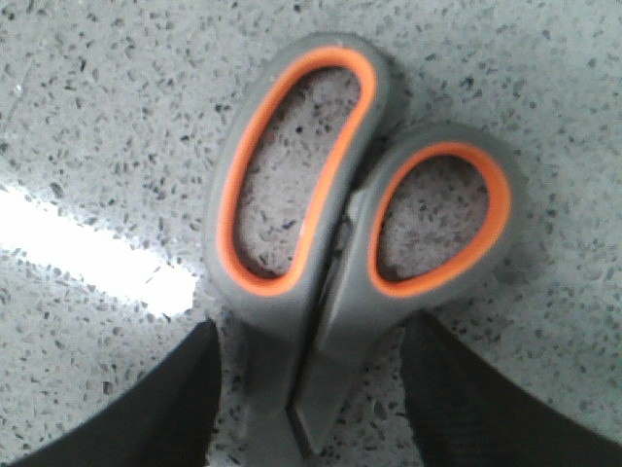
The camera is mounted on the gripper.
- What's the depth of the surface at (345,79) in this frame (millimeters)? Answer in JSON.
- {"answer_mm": 127}
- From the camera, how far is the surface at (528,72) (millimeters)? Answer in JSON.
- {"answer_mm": 131}
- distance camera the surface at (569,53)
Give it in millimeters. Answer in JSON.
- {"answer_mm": 131}
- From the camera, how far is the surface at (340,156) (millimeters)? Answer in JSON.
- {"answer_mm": 117}
